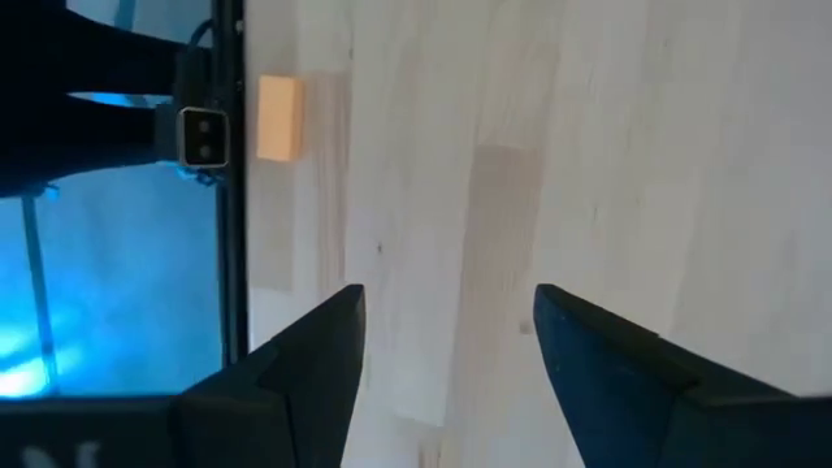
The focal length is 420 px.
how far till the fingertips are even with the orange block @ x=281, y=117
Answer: 24.1 centimetres
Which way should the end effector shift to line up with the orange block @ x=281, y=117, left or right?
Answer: left
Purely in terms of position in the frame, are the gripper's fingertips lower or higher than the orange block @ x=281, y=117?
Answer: lower
